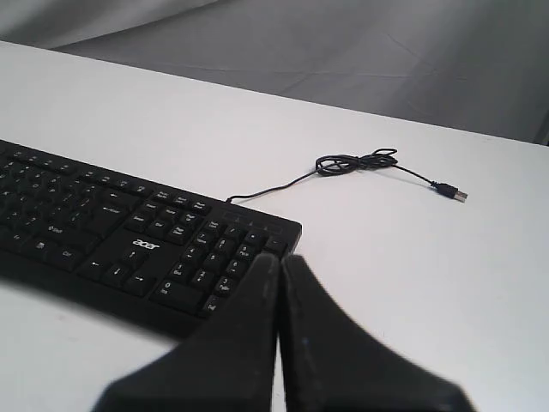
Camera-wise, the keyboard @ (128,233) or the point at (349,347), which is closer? point at (349,347)
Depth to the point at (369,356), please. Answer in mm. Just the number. 66
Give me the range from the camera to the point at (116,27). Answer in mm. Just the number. 1115
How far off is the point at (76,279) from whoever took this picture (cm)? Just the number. 31.1
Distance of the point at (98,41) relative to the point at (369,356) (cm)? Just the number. 125.7
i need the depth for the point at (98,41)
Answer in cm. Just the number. 114.7
